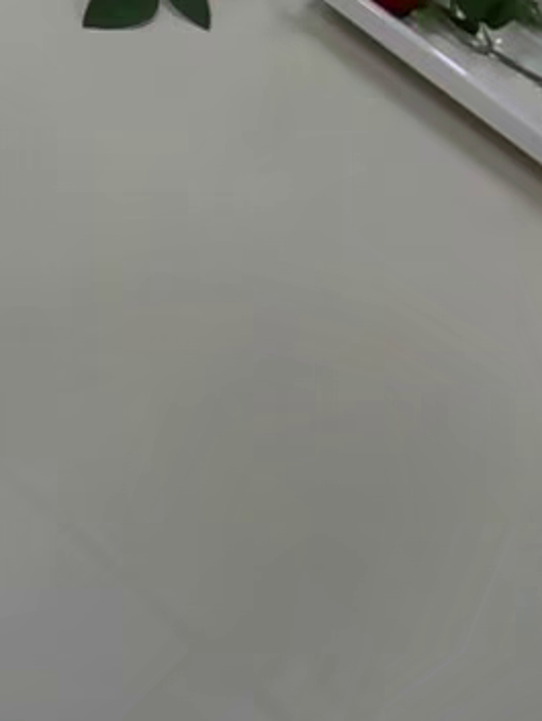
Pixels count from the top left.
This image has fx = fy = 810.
(1) Which has the lower depth value, the surface at x=244, y=52 or the surface at x=536, y=656? Answer in JSON.
Solution: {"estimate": "surface at x=536, y=656"}
(2) Does the surface at x=70, y=221 appear deeper in the image than the surface at x=381, y=141? Answer in JSON.
Solution: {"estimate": false}
(3) How much is the distance from the surface at x=536, y=656 to the surface at x=381, y=141? (in inches) Answer in JSON.
Solution: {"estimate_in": 14.7}
(4) distance from the surface at x=144, y=640 to the surface at x=244, y=52? (in inches) Answer in JSON.
Solution: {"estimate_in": 17.1}
(5) How far does the surface at x=144, y=640 lie from the point of view of this shot? (in inches) Answer in JSON.
Solution: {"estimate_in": 14.5}
(6) Which one is closer to the lens, the surface at x=342, y=150 or the surface at x=369, y=589, in this image? Answer in JSON.
Solution: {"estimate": "surface at x=369, y=589"}
